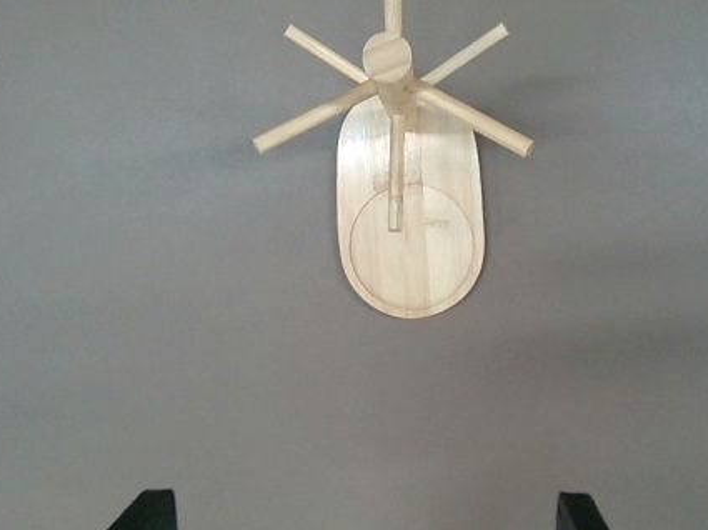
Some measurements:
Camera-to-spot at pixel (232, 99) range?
624 mm
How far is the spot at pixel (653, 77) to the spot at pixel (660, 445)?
359 mm
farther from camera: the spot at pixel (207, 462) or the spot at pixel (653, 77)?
the spot at pixel (207, 462)
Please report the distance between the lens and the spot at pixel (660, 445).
618 mm
